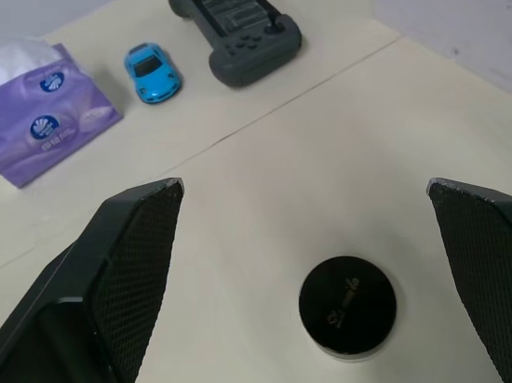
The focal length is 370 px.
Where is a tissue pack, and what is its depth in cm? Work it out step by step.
Pixel: (40, 121)
Edge pixels: (10, 80), (64, 156)
Apparent size = √((64 − 10)² + (156 − 80)²) = 93 px
True size ≈ 8.3 cm
Depth = focal length × true size / apparent size = 370 × 8.3 / 93 = 33.0 cm
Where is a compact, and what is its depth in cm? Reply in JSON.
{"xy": [347, 305], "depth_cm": 18.8}
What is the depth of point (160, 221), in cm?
8.5
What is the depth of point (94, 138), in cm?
37.1
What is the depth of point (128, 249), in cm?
6.7
